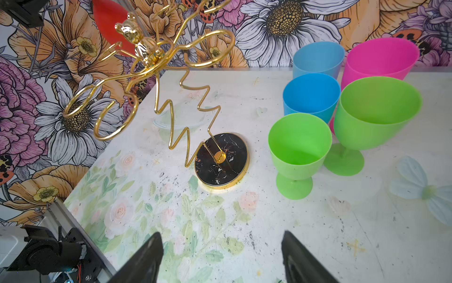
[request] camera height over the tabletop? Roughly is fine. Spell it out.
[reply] Thirty-seven centimetres
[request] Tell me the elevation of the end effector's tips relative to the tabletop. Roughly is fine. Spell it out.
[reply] Twenty-seven centimetres
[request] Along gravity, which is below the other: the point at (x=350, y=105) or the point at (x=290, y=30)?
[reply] The point at (x=290, y=30)
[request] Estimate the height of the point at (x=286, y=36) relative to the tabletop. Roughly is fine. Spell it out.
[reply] Eight centimetres
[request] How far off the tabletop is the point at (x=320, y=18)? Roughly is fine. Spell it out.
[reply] Twelve centimetres
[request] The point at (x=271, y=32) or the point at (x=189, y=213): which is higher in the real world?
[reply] The point at (x=271, y=32)
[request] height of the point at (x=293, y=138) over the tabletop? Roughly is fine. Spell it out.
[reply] Twelve centimetres
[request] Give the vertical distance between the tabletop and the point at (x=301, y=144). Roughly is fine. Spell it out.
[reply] Eleven centimetres
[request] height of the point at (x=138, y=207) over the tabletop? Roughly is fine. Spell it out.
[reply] Zero centimetres
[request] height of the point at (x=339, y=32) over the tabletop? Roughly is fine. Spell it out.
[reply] Eight centimetres
